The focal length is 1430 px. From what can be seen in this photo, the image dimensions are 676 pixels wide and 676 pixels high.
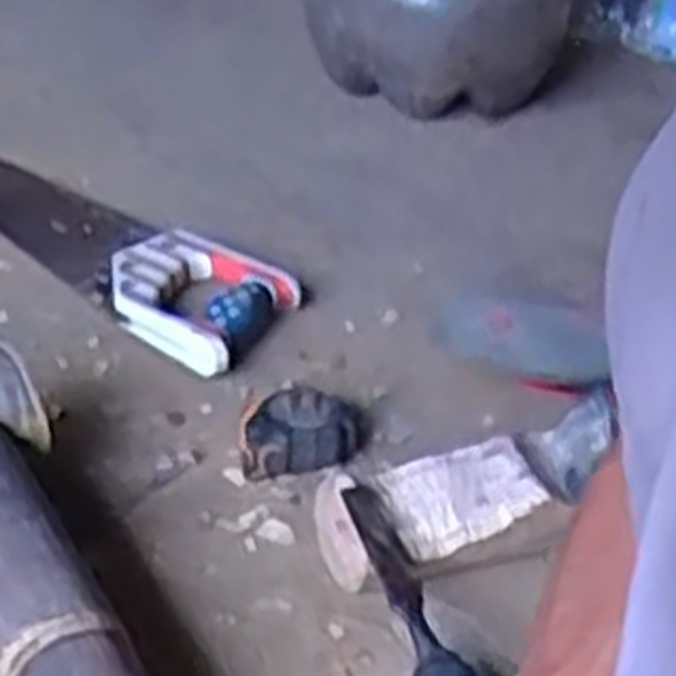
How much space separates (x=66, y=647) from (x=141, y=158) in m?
0.56

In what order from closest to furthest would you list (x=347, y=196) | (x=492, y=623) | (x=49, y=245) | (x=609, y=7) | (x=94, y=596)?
1. (x=94, y=596)
2. (x=492, y=623)
3. (x=49, y=245)
4. (x=347, y=196)
5. (x=609, y=7)

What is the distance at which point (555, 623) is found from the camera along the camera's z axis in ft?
1.38

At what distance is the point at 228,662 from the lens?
2.389 ft

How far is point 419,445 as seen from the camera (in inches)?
34.30

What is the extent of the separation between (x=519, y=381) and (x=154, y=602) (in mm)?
274

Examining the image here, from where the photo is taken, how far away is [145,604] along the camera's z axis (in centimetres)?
75.6

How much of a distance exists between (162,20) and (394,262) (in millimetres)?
444

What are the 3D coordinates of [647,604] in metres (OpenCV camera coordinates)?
(0.045, 0.039, 0.206)

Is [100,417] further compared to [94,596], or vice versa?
[100,417]

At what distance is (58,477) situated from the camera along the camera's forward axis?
2.722 ft

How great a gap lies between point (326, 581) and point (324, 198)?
418 mm

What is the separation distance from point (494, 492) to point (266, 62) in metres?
0.63

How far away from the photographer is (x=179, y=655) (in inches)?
28.61

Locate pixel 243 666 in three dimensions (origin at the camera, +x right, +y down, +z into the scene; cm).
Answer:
(-4.8, 16.7, 72.8)

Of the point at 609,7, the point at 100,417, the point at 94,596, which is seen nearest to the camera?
the point at 94,596

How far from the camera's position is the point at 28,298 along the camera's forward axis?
959mm

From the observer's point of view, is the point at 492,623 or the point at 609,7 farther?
the point at 609,7

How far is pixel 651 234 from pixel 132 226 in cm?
84.4

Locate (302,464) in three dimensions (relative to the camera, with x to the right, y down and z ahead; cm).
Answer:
(-2.0, 7.4, 84.1)

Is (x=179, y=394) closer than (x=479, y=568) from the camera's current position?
No

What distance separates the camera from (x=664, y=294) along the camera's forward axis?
19.8 cm

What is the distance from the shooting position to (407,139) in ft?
3.94
